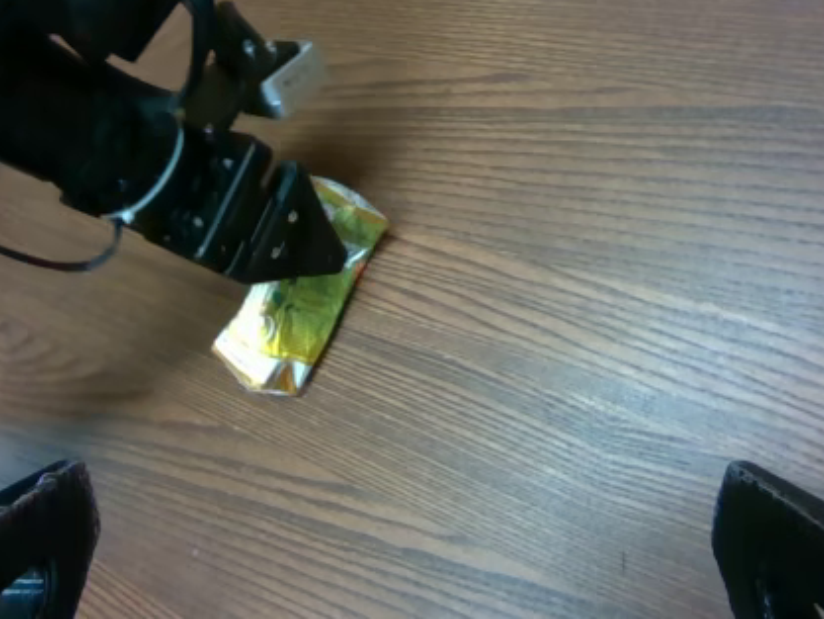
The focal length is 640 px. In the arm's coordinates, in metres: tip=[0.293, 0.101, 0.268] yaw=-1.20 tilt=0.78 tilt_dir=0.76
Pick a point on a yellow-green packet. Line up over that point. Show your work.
Yellow-green packet: pixel (273, 341)
Where the gripper would land: (588, 461)
Gap right in the image ≈ -0.174 m
Gap up in the image ≈ 0.068 m
Image right, in the arm's axes = (cos(yaw), sin(yaw)) = (cos(-1.20), sin(-1.20)) = (0.362, -0.932)
Image up, in the arm's axes = (-sin(yaw), cos(yaw)) = (0.932, 0.362)
Move = gap right × image right + gap up × image up = -0.174 × (0.362, -0.932) + 0.068 × (0.932, 0.362) = (0.000, 0.187) m
Goal = tip + move = (0.293, 0.101) + (0.000, 0.187) = (0.293, 0.288) m
Length of the move = √(0.000² + 0.187²) = 0.187 m
Lined up before the move (within 0.02 m)? 0.187 ≥ 0.02, so no
